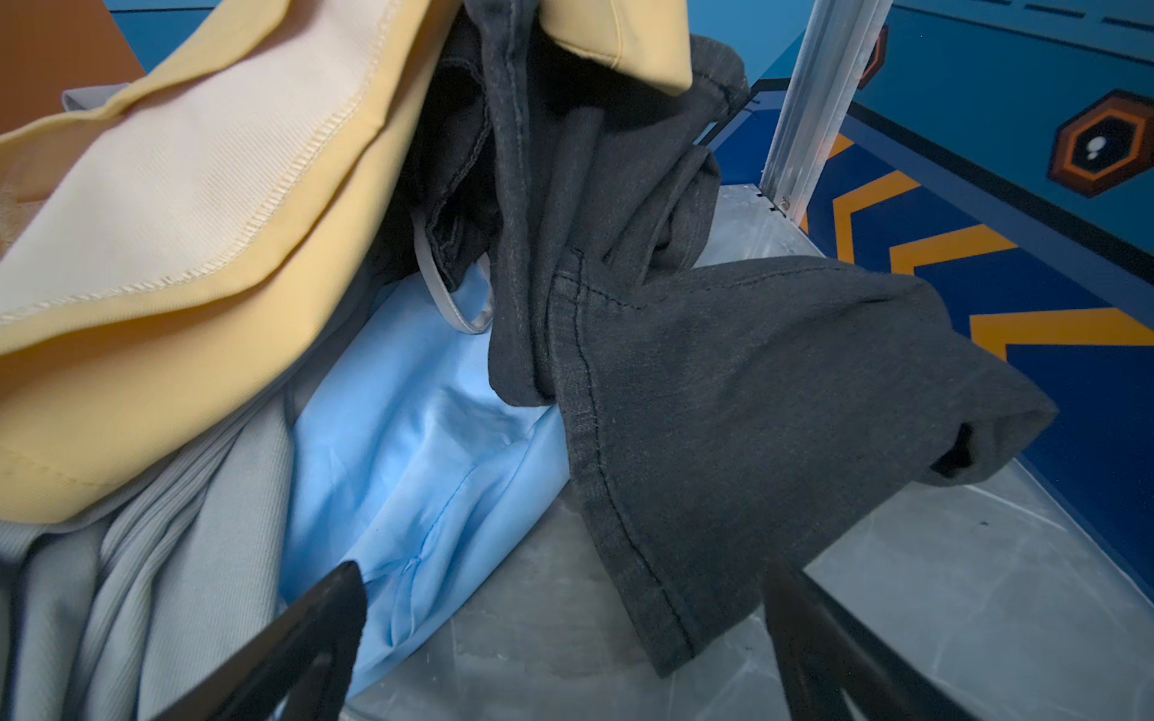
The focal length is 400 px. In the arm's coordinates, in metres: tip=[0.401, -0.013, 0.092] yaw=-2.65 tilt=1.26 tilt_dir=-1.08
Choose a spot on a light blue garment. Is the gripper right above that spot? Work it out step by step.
Light blue garment: pixel (430, 471)
Going straight down, the gripper lands at: (563, 657)
Error right in the image ~ -0.053 m
Error up in the image ~ 0.052 m
Image right, in the arm's axes = (cos(yaw), sin(yaw)) = (cos(-2.65), sin(-2.65)) = (-0.882, -0.472)
Image up, in the arm's axes = (-sin(yaw), cos(yaw)) = (0.472, -0.882)
Move = error right * image right + error up * image up = -0.053 * (-0.882, -0.472) + 0.052 * (0.472, -0.882) = (0.071, -0.021) m
Target = tip + move = (0.401, -0.013) + (0.071, -0.021) = (0.472, -0.034) m
Distance to move = sqrt(0.071**2 + (-0.021)**2) = 0.074 m
Lined up (within 0.02 m)? 0.074 >= 0.02, so no
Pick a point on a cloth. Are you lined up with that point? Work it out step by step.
Cloth: pixel (767, 389)
Going straight down, the gripper lands at: (563, 657)
Error right in the image ~ 0.095 m
Error up in the image ~ 0.087 m
Image right, in the arm's axes = (cos(yaw), sin(yaw)) = (cos(-2.65), sin(-2.65)) = (-0.882, -0.472)
Image up, in the arm's axes = (-sin(yaw), cos(yaw)) = (0.472, -0.882)
Move = error right * image right + error up * image up = 0.095 * (-0.882, -0.472) + 0.087 * (0.472, -0.882) = (-0.043, -0.122) m
Target = tip + move = (0.401, -0.013) + (-0.043, -0.122) = (0.358, -0.135) m
Distance to move = sqrt((-0.043)**2 + (-0.122)**2) = 0.129 m
Lined up (within 0.02 m)? 0.129 >= 0.02, so no
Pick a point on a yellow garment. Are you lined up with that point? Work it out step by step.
Yellow garment: pixel (130, 369)
Going straight down, the gripper lands at: (563, 657)
Error right in the image ~ -0.132 m
Error up in the image ~ 0.054 m
Image right, in the arm's axes = (cos(yaw), sin(yaw)) = (cos(-2.65), sin(-2.65)) = (-0.882, -0.472)
Image up, in the arm's axes = (-sin(yaw), cos(yaw)) = (0.472, -0.882)
Move = error right * image right + error up * image up = -0.132 * (-0.882, -0.472) + 0.054 * (0.472, -0.882) = (0.142, 0.015) m
Target = tip + move = (0.401, -0.013) + (0.142, 0.015) = (0.543, 0.002) m
Distance to move = sqrt(0.142**2 + 0.015**2) = 0.143 m
Lined up (within 0.02 m)? 0.143 >= 0.02, so no
